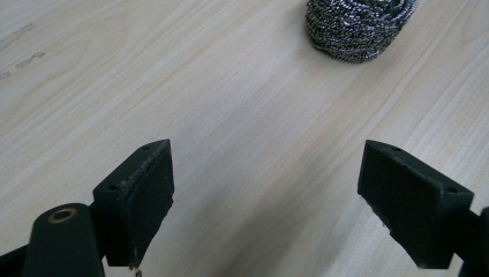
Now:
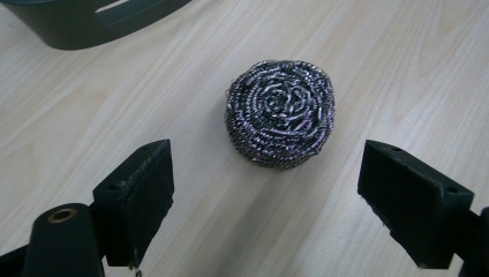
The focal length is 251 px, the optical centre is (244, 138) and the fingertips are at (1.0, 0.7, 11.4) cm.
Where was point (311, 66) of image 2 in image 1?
out of view
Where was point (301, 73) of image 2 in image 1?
out of view
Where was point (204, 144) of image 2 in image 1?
[279, 35]
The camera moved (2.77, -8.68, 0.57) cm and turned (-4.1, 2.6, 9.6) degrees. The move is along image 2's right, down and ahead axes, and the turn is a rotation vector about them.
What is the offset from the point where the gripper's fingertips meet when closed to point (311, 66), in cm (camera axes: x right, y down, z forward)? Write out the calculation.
Same point in image 1: out of view, so can't triangulate
Estimated depth ≈ 13.0 cm
Right of the camera = (x - centre x) · depth / focal length = (311 - 244) · 13.0 / 251 = 3.5 cm
Down from the camera = (y - centre y) · depth / focal length = (66 - 138) · 13.0 / 251 = -3.7 cm
From the fingertips = (right, down, depth) - fingertips = (3.5, -3.7, 13.0) - (1.0, 0.7, 11.4) = (2.5, -4.4, 1.6) cm
Would the fingertips close on that exact spot? no
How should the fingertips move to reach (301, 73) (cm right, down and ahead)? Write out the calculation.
Same point in image 1: out of view, so can't triangulate
Estimated depth ≈ 12.8 cm
Right of the camera = (x - centre x) · depth / focal length = (301 - 244) · 12.8 / 251 = 2.9 cm
Down from the camera = (y - centre y) · depth / focal length = (73 - 138) · 12.8 / 251 = -3.3 cm
From the fingertips = (right, down, depth) - fingertips = (2.9, -3.3, 12.8) - (1.0, 0.7, 11.4) = (1.9, -4.0, 1.4) cm
Would the fingertips close on that exact spot? no
